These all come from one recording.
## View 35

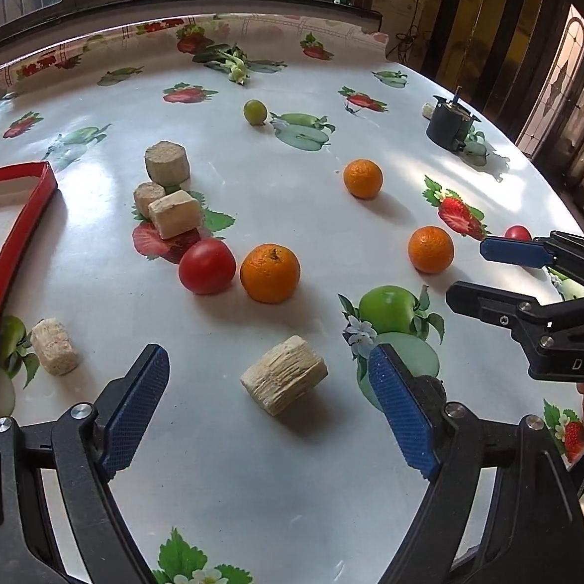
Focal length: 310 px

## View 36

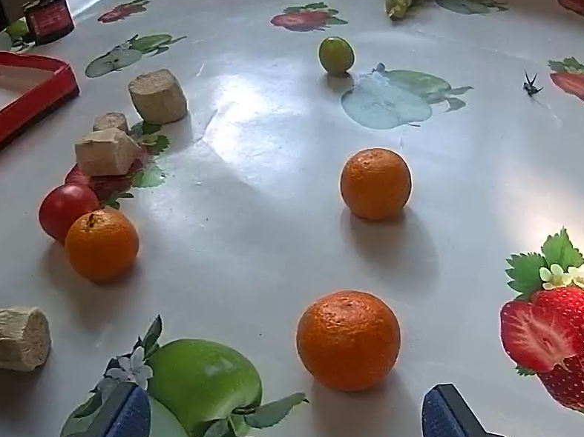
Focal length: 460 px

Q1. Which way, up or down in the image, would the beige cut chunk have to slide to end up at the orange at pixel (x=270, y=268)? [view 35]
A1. up

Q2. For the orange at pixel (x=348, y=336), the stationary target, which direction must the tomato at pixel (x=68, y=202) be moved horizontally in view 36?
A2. right

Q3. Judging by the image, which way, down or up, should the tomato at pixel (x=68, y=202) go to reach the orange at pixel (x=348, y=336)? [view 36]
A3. down

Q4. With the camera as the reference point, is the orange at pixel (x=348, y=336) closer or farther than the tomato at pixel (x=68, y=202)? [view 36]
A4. closer

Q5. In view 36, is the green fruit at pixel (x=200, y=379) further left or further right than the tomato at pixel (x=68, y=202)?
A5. right

